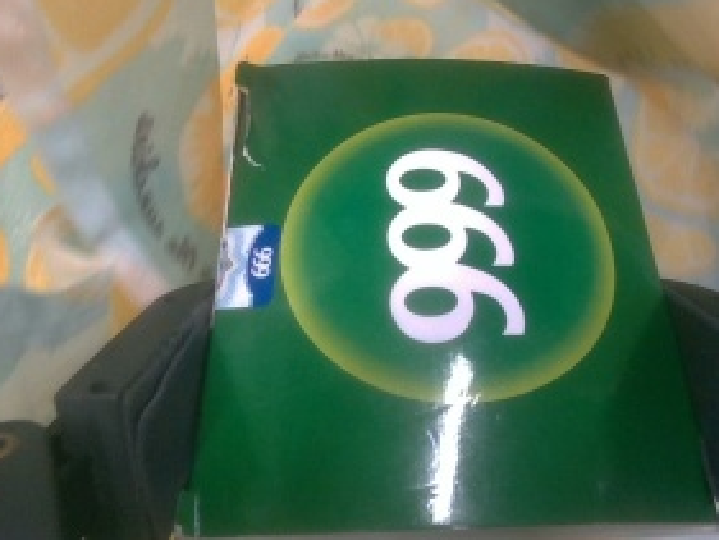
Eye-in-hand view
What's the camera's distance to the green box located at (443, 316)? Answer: The green box located at (443, 316) sits about 77 mm away.
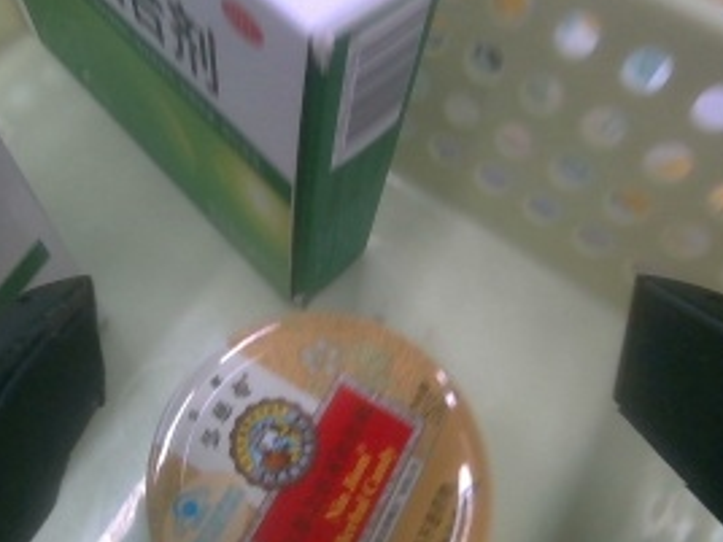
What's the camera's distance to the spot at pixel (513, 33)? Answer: The spot at pixel (513, 33) sits about 131 mm away.
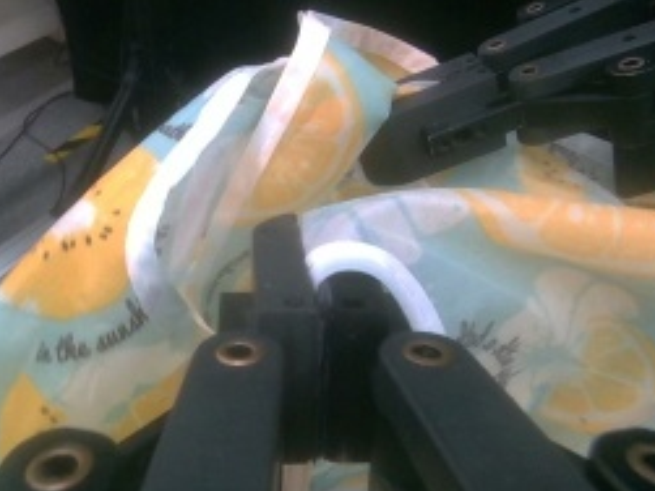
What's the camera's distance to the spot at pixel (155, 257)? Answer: The spot at pixel (155, 257) sits about 124 mm away.
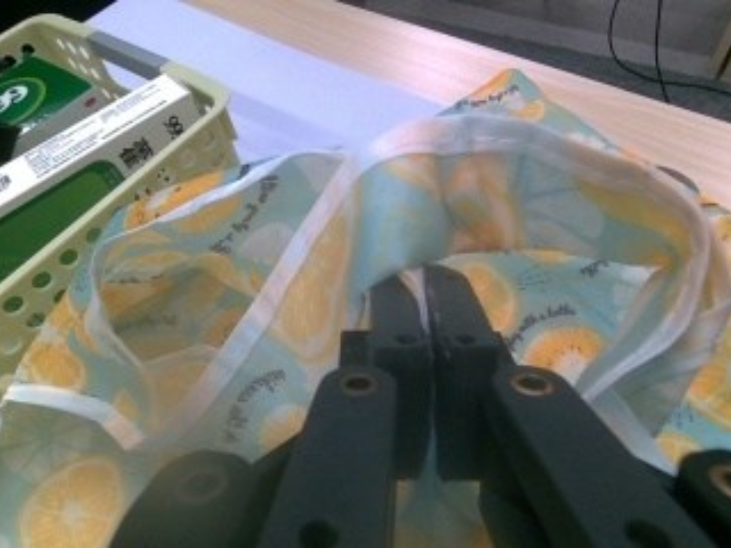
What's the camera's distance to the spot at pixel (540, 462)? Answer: The spot at pixel (540, 462) sits about 56 mm away.
